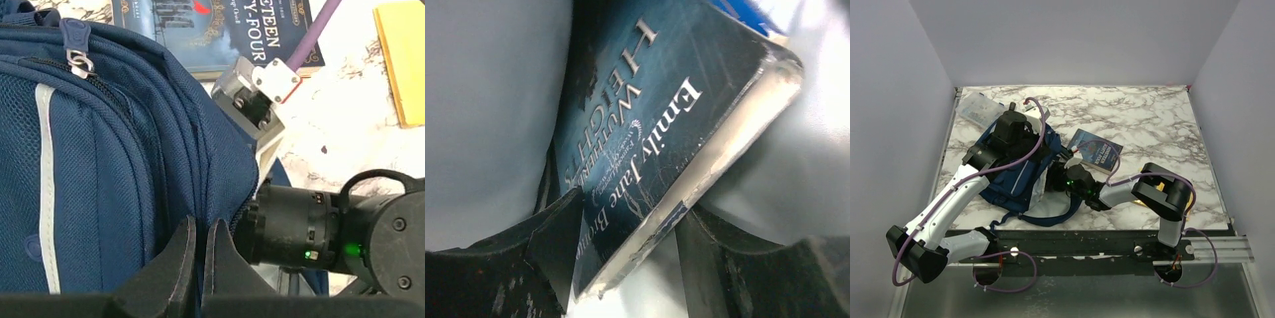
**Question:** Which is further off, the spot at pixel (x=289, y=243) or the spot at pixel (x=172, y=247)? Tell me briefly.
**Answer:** Looks like the spot at pixel (x=289, y=243).

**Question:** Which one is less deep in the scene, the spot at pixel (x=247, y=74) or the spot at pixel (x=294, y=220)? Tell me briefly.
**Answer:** The closer one is the spot at pixel (x=247, y=74).

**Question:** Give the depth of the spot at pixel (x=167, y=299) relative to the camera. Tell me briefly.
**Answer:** Roughly 2.9 inches.

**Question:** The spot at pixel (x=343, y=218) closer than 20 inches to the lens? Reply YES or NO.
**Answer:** YES

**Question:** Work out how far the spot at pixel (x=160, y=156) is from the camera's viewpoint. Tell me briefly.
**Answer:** 5.9 inches from the camera.

